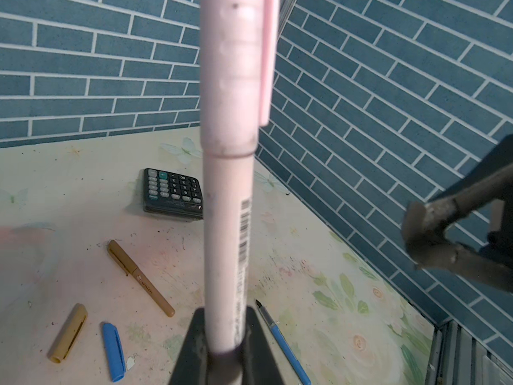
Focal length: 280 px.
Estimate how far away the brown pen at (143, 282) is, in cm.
39.7
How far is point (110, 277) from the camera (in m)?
0.40
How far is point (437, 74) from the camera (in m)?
0.58
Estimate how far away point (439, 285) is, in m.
0.65
